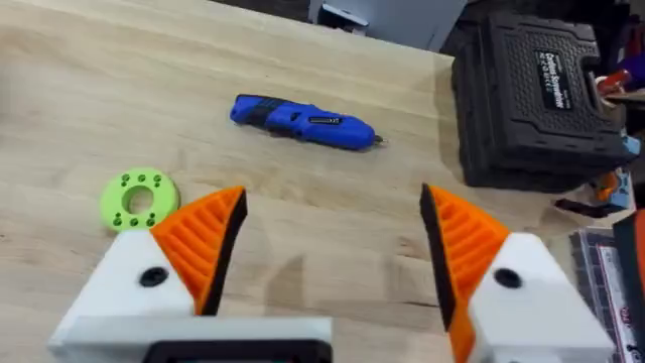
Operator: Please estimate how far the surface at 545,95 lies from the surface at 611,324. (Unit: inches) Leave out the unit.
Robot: 11.3
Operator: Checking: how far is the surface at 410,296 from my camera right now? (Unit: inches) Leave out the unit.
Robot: 19.3
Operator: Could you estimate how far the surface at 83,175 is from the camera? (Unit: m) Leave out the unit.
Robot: 0.484
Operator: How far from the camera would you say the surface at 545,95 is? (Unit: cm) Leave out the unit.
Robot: 48.1
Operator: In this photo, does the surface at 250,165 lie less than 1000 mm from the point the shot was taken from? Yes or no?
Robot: Yes.
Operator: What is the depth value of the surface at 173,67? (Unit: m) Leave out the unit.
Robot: 0.561
